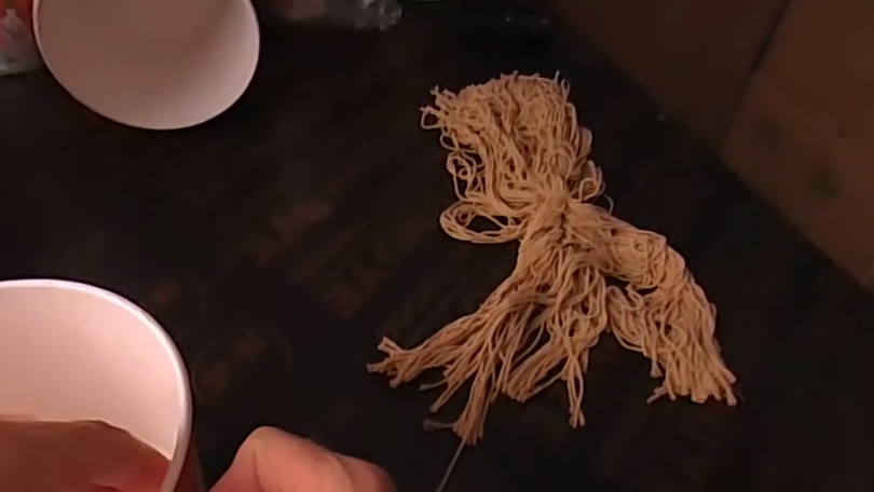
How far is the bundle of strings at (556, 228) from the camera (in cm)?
50.1
